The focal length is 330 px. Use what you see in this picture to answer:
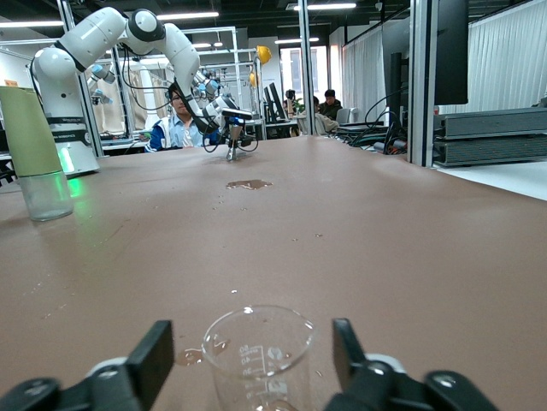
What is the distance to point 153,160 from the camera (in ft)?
4.518

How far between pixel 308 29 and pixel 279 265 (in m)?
1.672

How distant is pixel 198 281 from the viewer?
332mm

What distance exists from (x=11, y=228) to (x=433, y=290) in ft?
2.186

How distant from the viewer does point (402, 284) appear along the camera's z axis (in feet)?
0.959

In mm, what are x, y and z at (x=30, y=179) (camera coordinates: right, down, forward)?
(-434, -49, 579)

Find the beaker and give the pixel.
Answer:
[265,359]

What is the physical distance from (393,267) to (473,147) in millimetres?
614

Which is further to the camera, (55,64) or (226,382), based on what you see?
(55,64)

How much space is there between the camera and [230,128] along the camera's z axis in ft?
3.679

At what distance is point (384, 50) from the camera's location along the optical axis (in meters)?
1.409

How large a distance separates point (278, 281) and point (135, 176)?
2.721 ft

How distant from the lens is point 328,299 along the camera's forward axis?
0.919 feet

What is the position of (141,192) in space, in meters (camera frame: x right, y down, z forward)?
(-0.314, -0.034, 0.773)

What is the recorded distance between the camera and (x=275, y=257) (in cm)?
37.1

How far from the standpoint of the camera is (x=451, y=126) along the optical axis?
772 millimetres

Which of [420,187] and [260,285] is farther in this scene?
[420,187]

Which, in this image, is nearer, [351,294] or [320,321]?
[320,321]
